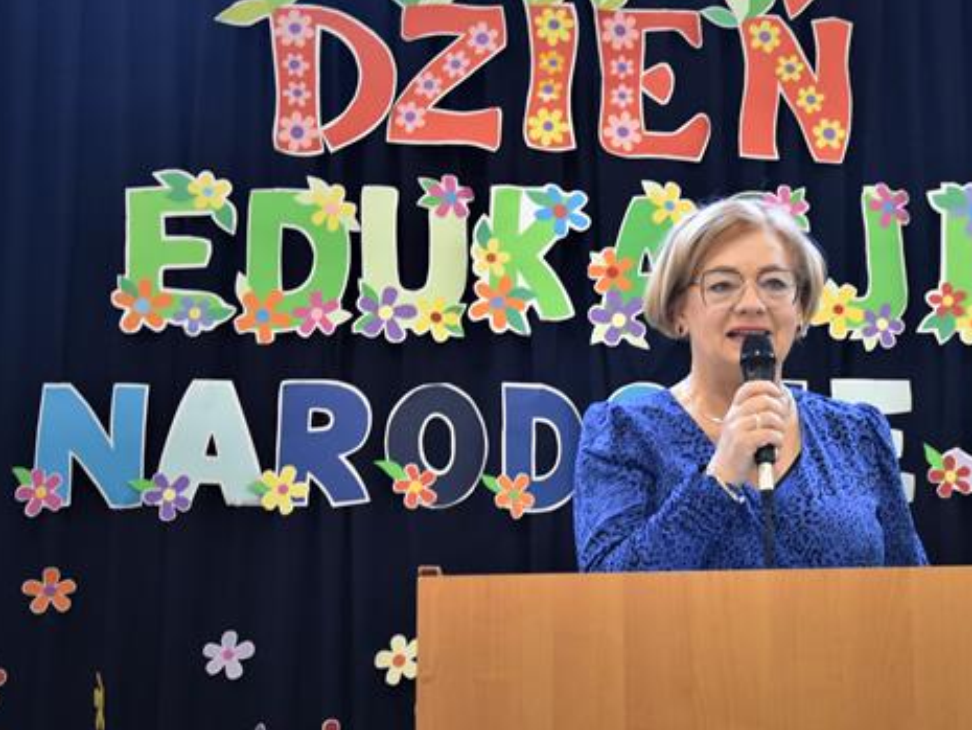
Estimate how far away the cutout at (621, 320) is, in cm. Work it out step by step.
Edges: (588, 320), (644, 320)
True size ≈ 9.6 cm
Size in the image = 644 − 588 = 56 px
Focal length ≈ 1600 px
Depth = focal length × true size / size in the image = 1600 × 9.6 / 56 = 274.3 cm
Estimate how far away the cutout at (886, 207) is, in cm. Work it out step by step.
Edges: (863, 200), (908, 200)
True size ≈ 7.8 cm
Size in the image = 908 − 863 = 45 px
Depth = focal length × true size / size in the image = 1600 × 7.8 / 45 = 277.3 cm
